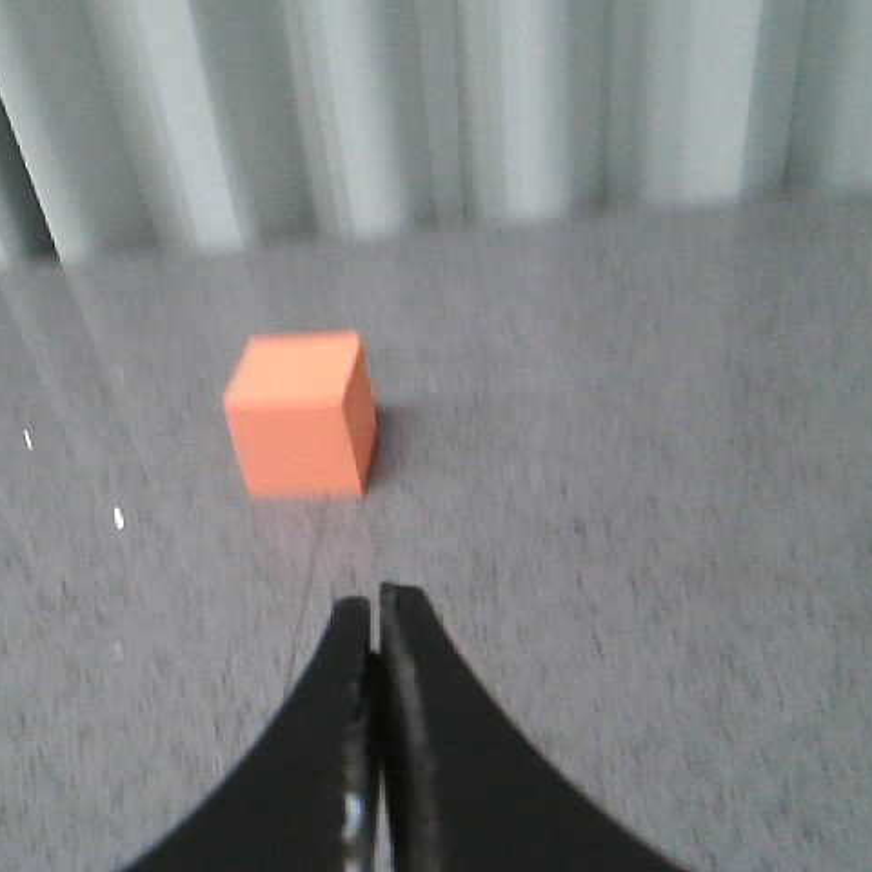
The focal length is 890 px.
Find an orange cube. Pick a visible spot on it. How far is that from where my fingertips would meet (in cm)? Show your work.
Where the fingertips would meet: at (387, 660), depth ~ 11.7 cm
Orange cube: at (300, 400), depth ~ 42.7 cm
Ahead = object depth - fingertip depth = 42.7 - 11.7 = 31.0 cm
Right of the fingertips ~ -3.4 cm
Down from the fingertips ~ -3.9 cm
Total distance = sqrt(ahead**2 + right**2 + down**2) = sqrt(31.0**2 + (-3.4)**2 + (-3.9)**2) = 31.4 cm
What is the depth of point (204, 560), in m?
0.435
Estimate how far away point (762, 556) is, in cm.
39.0
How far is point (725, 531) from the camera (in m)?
0.405
